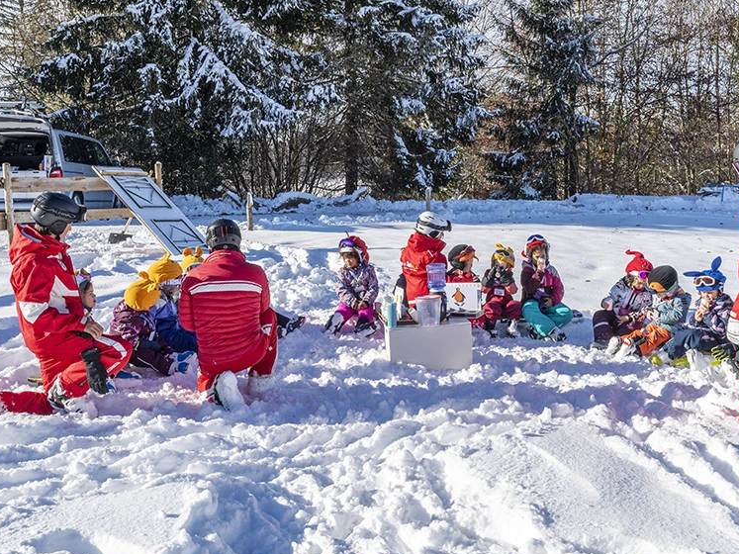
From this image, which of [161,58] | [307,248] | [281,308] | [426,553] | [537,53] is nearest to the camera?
[426,553]

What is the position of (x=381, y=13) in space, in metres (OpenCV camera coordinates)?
(0.34, -7.18, 17.95)

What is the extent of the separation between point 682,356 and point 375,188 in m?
15.2

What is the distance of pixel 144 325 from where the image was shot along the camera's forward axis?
17.0ft

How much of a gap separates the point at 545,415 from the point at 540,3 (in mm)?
19930

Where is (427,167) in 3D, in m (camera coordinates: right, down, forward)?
(1.71, -3.18, 19.08)

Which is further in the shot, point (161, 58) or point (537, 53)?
point (537, 53)

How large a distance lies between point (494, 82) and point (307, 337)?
18.6m

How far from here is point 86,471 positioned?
11.1 feet

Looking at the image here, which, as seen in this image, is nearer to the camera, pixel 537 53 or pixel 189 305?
pixel 189 305

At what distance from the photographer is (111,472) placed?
11.1ft

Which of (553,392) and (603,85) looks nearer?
(553,392)

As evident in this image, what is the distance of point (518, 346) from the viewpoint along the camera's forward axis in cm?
565

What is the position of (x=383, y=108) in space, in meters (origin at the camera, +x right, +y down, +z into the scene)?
(0.41, -4.81, 18.80)

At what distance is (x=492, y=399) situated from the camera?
14.3 feet

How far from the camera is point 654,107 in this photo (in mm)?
24487

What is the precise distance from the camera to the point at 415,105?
18.3 meters

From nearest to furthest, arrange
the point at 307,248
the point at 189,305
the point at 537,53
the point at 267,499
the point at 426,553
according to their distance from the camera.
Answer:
the point at 426,553 → the point at 267,499 → the point at 189,305 → the point at 307,248 → the point at 537,53

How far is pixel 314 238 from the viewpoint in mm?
10812

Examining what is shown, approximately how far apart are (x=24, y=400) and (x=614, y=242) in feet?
30.3

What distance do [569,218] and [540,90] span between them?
7721mm

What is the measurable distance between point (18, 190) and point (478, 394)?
795cm

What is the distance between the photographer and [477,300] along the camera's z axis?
5.42 meters
